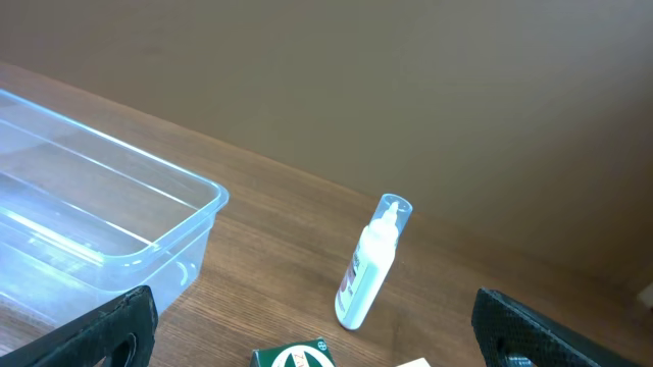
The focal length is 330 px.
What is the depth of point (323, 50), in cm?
54.2
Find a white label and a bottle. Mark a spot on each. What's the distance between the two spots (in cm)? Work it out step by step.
White label: at (348, 290), depth ≈ 32.4 cm
Bottle: at (370, 264), depth ≈ 29.7 cm
Difference in the image plane ≈ 3.7 cm
Depth difference = 32.4 - 29.7 = 2.7 cm
Total distance = sqrt(difference in the image plane^2 + depth difference^2) = sqrt(3.7^2 + 2.7^2) = 4.6 cm
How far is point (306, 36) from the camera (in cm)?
53.8
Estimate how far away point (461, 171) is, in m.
0.583
